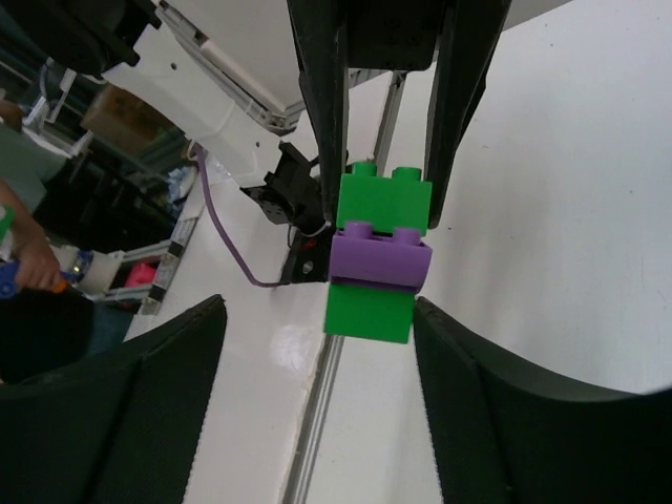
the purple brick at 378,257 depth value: 131 mm
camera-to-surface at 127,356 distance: 89 mm
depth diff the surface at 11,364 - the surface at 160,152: -3258 mm
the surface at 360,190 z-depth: 142 mm
